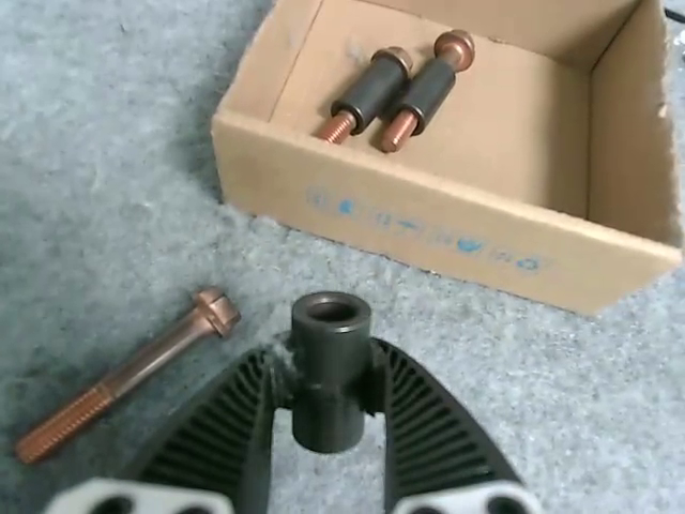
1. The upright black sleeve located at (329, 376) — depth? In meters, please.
The depth is 0.109 m.
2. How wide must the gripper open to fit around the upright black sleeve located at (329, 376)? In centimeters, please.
Roughly 1.8 cm.
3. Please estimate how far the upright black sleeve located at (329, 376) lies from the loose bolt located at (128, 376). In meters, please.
Around 0.078 m.
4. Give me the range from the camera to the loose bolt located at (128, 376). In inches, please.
6.0 in or so.
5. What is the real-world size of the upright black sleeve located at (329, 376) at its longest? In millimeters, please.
39 mm end to end.
